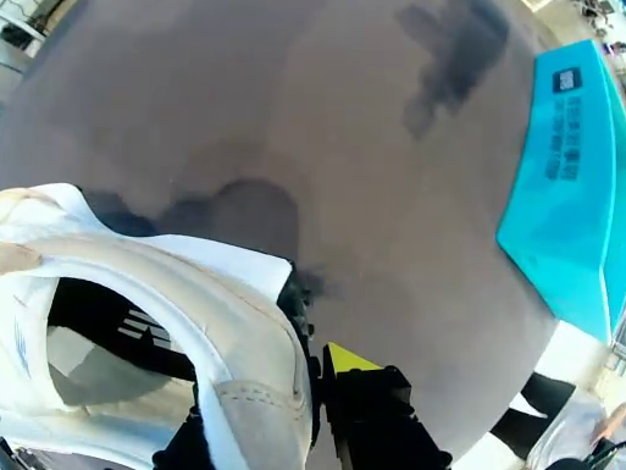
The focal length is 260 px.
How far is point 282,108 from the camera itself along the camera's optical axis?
0.611ft

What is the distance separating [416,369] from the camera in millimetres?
239

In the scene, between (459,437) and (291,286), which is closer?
(291,286)

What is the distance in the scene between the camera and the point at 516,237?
0.678 ft

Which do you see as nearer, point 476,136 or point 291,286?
point 291,286

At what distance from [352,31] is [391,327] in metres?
0.286

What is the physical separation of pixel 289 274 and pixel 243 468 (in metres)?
0.087

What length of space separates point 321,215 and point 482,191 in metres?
0.176

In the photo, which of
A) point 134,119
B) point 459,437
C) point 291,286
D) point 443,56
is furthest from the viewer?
point 459,437

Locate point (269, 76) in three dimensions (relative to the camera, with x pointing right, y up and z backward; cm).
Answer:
(-3.5, 13.1, -18.1)

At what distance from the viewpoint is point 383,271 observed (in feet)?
0.709

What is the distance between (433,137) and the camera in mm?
209

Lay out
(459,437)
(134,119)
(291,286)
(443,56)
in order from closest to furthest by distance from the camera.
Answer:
(291,286) → (134,119) → (443,56) → (459,437)

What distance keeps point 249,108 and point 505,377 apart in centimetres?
49.8

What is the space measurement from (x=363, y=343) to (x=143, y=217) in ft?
0.735

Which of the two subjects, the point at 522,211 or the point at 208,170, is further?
the point at 522,211

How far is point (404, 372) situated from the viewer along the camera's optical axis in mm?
237

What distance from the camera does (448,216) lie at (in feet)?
0.724

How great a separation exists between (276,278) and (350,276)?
110 mm

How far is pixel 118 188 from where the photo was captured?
171 millimetres

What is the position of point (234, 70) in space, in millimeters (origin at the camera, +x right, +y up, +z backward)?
(-63, 138, -175)

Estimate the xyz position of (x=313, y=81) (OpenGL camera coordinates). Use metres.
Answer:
(0.001, 0.128, -0.187)

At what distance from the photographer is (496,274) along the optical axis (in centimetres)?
24.2
